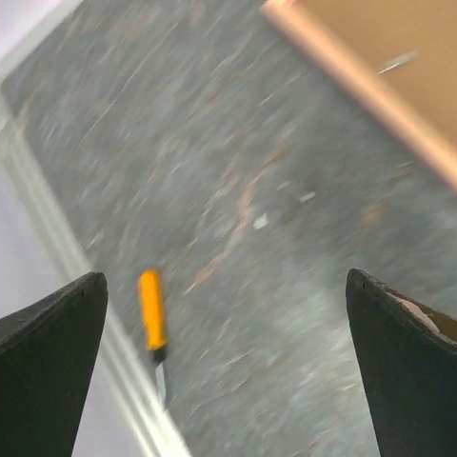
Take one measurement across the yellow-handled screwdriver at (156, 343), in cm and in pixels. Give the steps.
True size: about 13.4 cm
Endpoints: (148, 270), (163, 404)
Size in pixels = sqrt((163 - 148)^2 + (404 - 270)^2) = 135 px
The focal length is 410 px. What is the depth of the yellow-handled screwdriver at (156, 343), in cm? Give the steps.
Distance from the camera = focal length * true size / size in pixels = 410 * 13.4 / 135 = 40.7 cm
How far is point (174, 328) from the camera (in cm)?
40.7
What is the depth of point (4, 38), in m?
0.469
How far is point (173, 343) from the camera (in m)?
0.407
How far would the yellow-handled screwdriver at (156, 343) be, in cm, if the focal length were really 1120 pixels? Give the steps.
Distance from the camera = focal length * true size / size in pixels = 1120 * 13.4 / 135 = 111.2 cm
